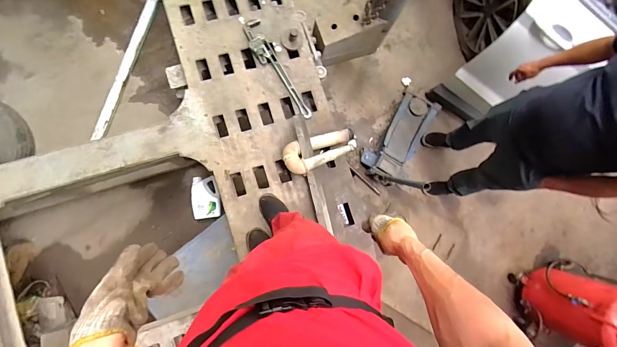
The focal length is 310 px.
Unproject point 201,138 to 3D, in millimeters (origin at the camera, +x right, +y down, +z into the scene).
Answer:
(-486, -160, 1410)

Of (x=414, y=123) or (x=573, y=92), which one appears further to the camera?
(x=414, y=123)

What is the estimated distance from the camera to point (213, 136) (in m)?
1.418

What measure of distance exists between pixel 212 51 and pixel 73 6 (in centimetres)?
109.7

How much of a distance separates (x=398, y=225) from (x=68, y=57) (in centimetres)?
211.0

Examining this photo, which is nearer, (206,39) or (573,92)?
(573,92)

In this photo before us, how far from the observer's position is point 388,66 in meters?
2.073

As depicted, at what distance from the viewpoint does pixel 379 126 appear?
207.8 cm

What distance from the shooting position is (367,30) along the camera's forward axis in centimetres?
156.6

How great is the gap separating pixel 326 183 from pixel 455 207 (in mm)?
1149

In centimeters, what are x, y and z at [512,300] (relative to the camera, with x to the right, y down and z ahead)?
(141.9, 88.0, 215.8)

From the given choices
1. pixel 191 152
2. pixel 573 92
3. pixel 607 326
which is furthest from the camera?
pixel 607 326

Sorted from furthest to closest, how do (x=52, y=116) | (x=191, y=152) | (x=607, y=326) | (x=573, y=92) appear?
(x=52, y=116), (x=607, y=326), (x=191, y=152), (x=573, y=92)

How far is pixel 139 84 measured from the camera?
74.69 inches

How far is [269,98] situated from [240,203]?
512 millimetres

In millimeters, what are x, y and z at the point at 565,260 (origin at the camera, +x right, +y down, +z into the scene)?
(1747, 589, 2111)

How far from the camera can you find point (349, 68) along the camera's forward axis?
2049mm

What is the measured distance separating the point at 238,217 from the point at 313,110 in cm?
61.6

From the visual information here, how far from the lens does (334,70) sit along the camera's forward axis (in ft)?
6.778

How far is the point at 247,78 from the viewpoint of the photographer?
1.477 meters

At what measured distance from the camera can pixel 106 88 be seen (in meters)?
1.908

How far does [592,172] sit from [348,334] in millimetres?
1352

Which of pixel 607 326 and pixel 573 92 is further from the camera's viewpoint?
pixel 607 326
